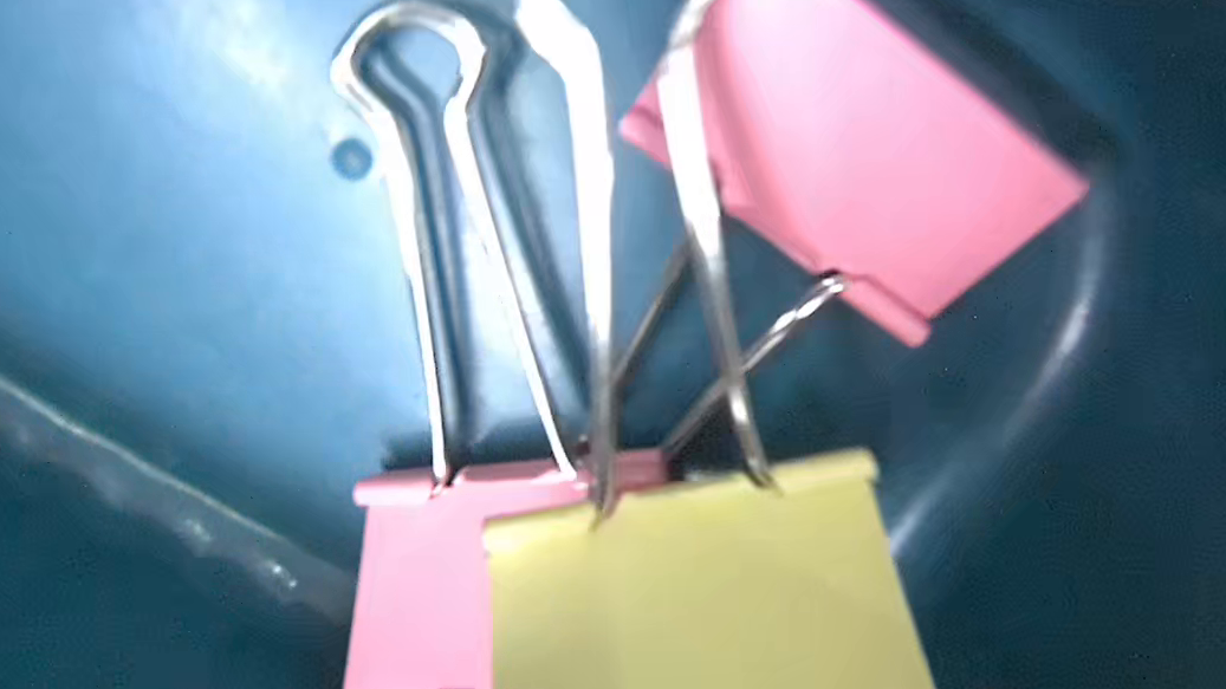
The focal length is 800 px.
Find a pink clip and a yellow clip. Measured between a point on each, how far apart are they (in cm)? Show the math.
Pink clip: pixel (876, 166), depth ≈ 11.2 cm
Yellow clip: pixel (640, 658), depth ≈ 9.8 cm
Offset in the image plane ≈ 6.7 cm
Depth offset = 11.2 − 9.8 = 1.4 cm
Total distance = √(offset in the image plane² + depth offset²) = √(6.7² + 1.4²) = 6.8 cm
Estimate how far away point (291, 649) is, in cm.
13.9
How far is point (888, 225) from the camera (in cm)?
11.6
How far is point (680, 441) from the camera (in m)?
0.133
